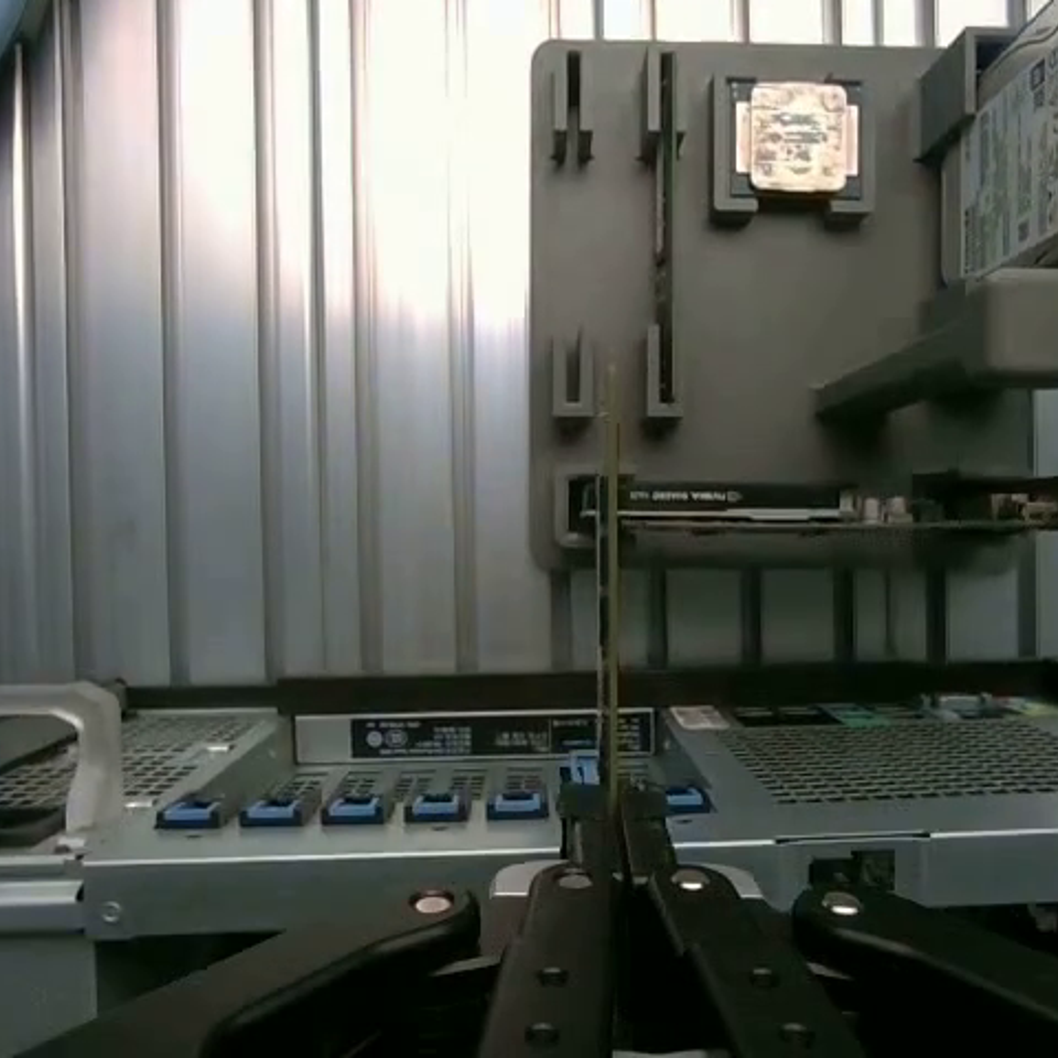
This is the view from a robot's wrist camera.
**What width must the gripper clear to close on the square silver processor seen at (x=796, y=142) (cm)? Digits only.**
4.7

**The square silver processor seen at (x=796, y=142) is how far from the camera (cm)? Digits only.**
34.2

